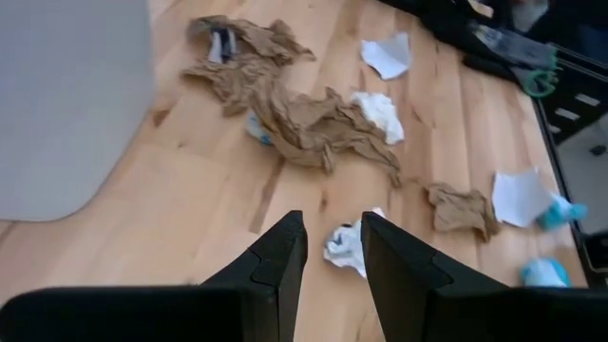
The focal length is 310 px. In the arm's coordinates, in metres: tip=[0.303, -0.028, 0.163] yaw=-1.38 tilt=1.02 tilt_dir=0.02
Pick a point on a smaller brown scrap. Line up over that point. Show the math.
Smaller brown scrap: pixel (463, 208)
Where the gripper would land: (261, 324)
Error right in the picture ~ 0.207 m
Error up in the picture ~ 0.124 m
Picture right, in the arm's axes = (cos(yaw), sin(yaw)) = (cos(-1.38), sin(-1.38)) = (0.190, -0.982)
Picture up, in the arm's axes = (-sin(yaw), cos(yaw)) = (0.982, 0.190)
Move = error right * picture right + error up * picture up = 0.207 * (0.190, -0.982) + 0.124 * (0.982, 0.190) = (0.161, -0.180) m
Target = tip + move = (0.303, -0.028) + (0.161, -0.180) = (0.464, -0.208) m
Length of the move = sqrt(0.161**2 + (-0.180)**2) = 0.241 m
Lined up before the move (within 0.02 m)? 0.241 >= 0.02, so no
